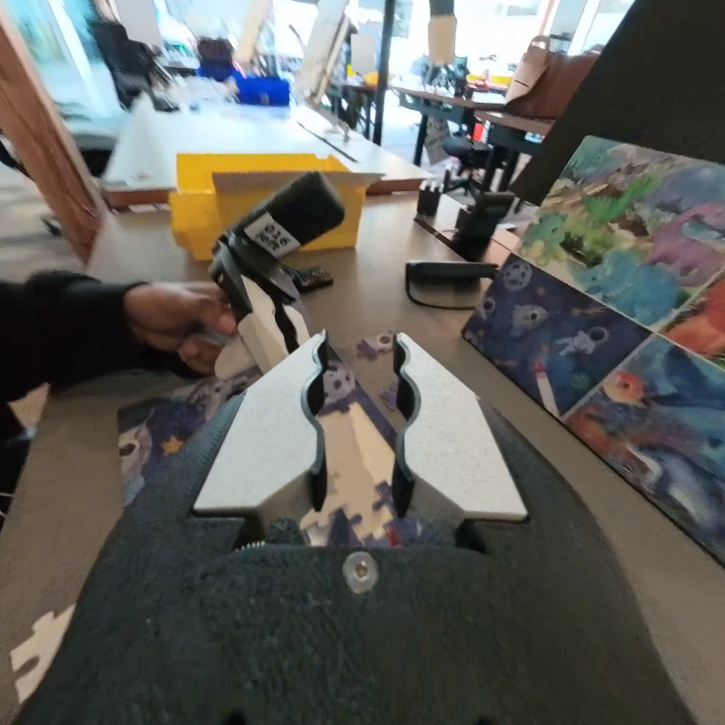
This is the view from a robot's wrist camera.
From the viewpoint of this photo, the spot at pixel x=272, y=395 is 9.3 centimeters away.
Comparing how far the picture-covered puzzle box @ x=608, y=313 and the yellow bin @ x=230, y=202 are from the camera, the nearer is the picture-covered puzzle box.
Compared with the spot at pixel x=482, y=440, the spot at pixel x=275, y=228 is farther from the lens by 17.7 centimeters.
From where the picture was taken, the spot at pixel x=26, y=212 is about 216.1 centimeters away.
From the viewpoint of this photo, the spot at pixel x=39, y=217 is 212.2 centimeters away.
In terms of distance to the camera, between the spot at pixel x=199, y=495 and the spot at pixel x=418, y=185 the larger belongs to the spot at pixel x=418, y=185.
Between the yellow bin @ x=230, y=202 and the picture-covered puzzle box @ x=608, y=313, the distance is 46.0 centimeters.
